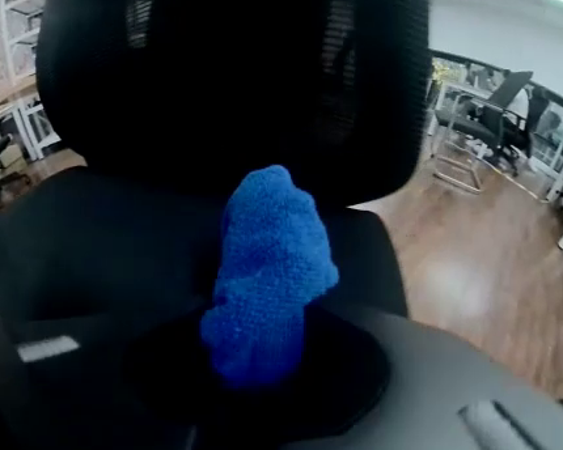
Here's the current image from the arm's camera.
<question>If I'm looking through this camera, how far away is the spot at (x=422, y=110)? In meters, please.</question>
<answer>It's roughly 0.110 meters from the lens.</answer>
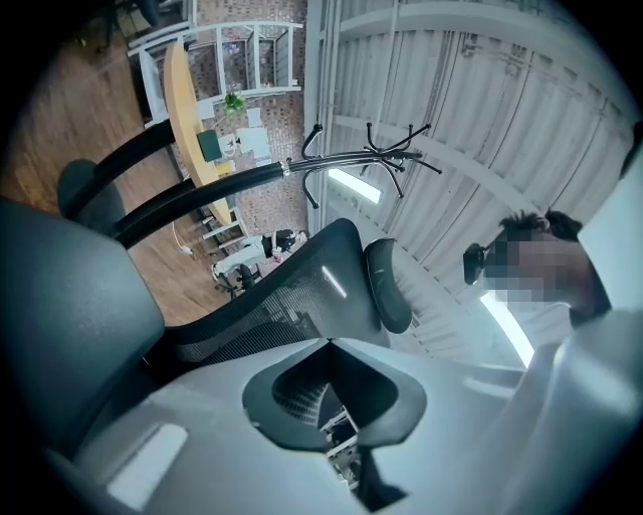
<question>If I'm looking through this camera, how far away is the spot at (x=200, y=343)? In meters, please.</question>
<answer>It's roughly 0.174 meters from the lens.</answer>
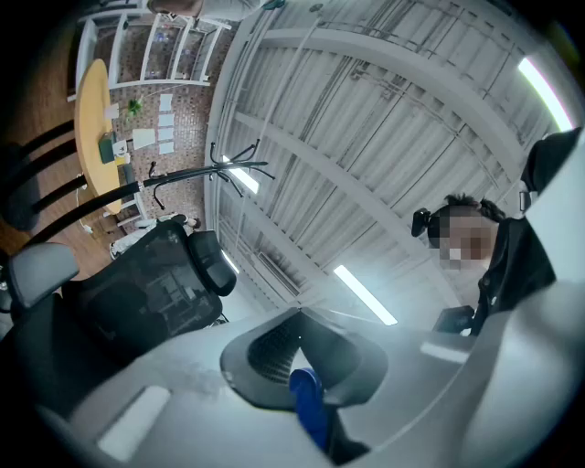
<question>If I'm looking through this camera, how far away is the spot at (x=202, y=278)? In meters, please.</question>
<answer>It's roughly 0.556 meters from the lens.</answer>
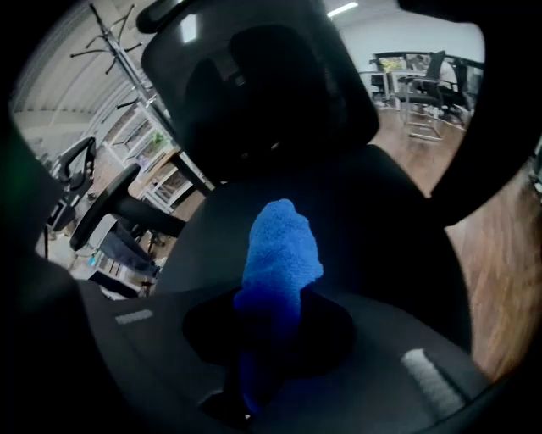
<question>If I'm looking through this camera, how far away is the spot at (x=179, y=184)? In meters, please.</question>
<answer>It's roughly 2.384 meters from the lens.</answer>
